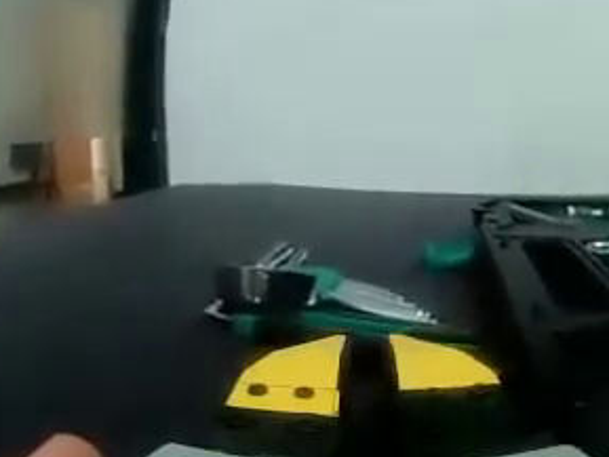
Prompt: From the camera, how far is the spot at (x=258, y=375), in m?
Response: 0.103 m.

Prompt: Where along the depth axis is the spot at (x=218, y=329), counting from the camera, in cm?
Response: 21.1 cm.

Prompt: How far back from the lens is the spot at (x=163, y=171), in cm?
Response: 72.1 cm.

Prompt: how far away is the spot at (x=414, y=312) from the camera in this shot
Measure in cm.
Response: 21.6 cm.

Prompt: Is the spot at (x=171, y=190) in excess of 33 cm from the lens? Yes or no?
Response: Yes.

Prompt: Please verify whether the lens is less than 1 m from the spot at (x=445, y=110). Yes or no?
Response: Yes.

